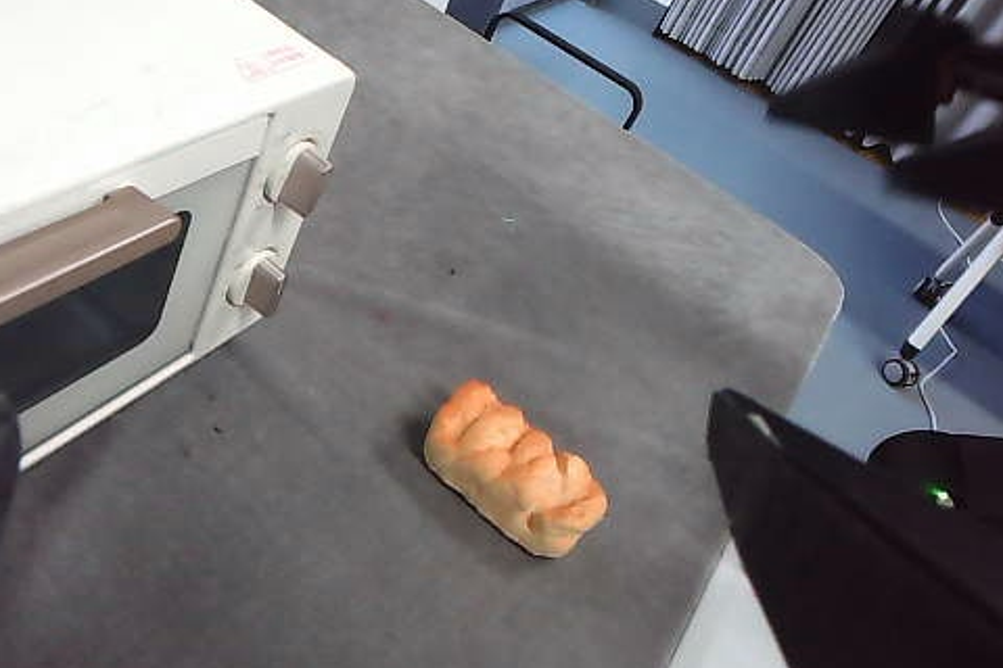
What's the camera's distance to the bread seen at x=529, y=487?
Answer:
Depth: 51.8 centimeters.
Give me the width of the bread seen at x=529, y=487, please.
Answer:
About 5.8 centimeters across.
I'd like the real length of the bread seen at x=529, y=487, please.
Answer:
It's 10.2 centimeters long.
